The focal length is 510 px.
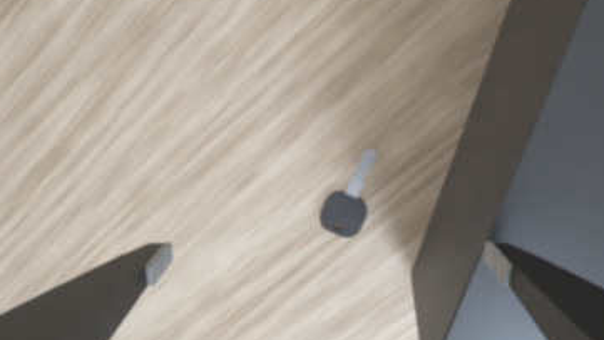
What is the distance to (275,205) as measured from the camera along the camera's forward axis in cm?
24.7

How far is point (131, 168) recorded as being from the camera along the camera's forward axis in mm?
252

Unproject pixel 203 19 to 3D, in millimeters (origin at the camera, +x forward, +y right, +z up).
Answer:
(227, -42, 64)

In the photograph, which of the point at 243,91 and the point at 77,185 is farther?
the point at 77,185

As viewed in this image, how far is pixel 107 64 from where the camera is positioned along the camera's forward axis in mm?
239

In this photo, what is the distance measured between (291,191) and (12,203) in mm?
142

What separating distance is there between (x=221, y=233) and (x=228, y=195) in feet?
0.068

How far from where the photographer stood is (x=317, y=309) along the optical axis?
10.21 inches

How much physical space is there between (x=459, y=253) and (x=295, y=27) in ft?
0.384

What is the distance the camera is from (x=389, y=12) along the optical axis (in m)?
0.216

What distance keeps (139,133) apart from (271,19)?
0.268 ft

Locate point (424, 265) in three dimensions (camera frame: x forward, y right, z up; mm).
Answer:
(221, 54, -42)

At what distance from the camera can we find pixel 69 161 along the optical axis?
0.255 m

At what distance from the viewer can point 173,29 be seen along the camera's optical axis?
230mm

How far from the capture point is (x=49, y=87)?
0.246 meters
